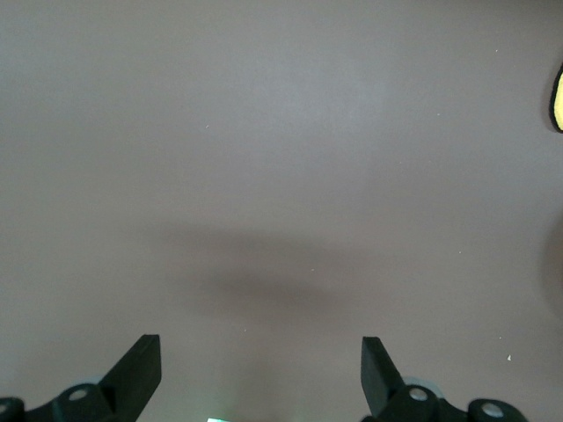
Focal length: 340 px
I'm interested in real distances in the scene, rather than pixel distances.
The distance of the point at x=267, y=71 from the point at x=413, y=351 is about 0.542 meters.
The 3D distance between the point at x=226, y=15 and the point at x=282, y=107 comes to 0.164 meters.
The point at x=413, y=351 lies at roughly 0.609 meters from the camera.
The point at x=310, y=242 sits 0.575 meters from the camera.
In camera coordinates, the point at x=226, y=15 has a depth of 0.522 meters.
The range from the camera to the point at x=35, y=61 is 0.536 meters.
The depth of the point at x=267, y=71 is 0.534 meters.
